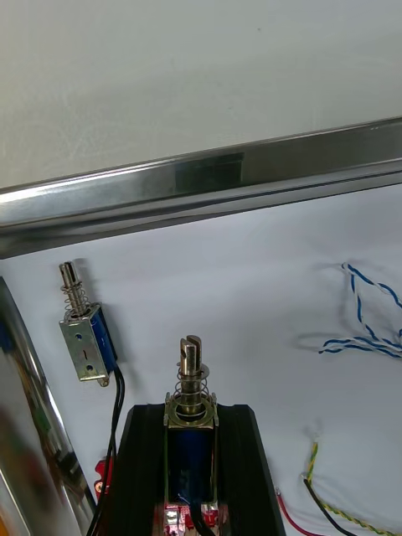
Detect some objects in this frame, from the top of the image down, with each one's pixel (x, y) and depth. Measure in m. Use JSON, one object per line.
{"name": "blue white twisted wire", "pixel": [371, 342], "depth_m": 0.149}
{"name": "red plastic part", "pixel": [100, 468], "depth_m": 0.173}
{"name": "yellow green wire", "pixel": [309, 476], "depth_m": 0.173}
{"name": "black wire", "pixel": [312, 493], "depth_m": 0.176}
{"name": "red wire", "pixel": [290, 520], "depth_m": 0.182}

